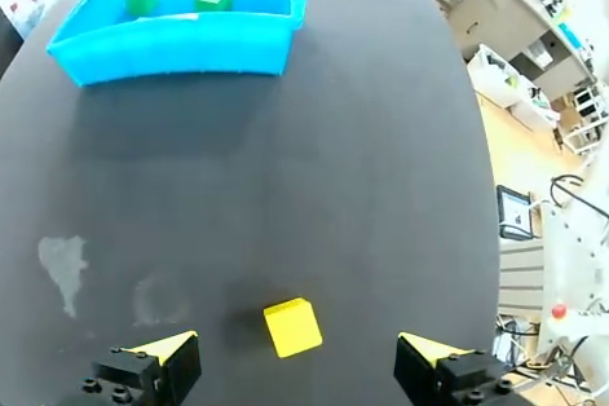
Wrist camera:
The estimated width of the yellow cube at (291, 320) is 1.2in.
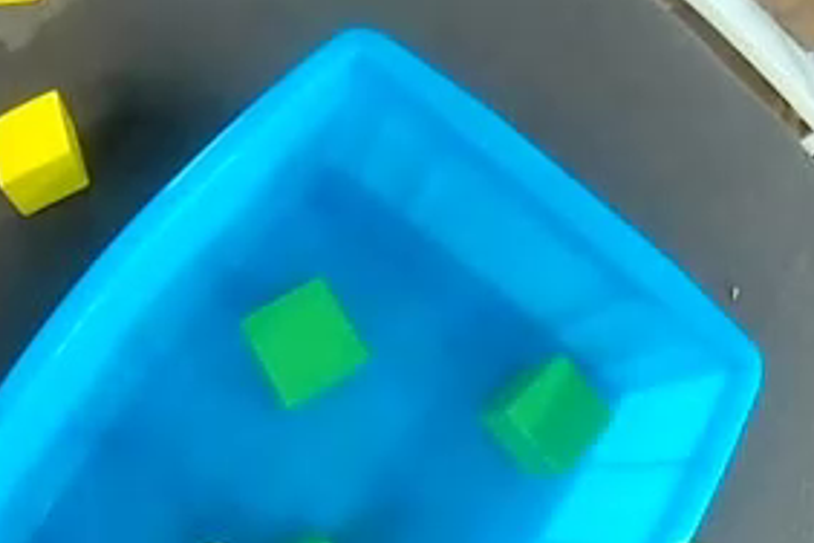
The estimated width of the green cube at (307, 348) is 1.1in.
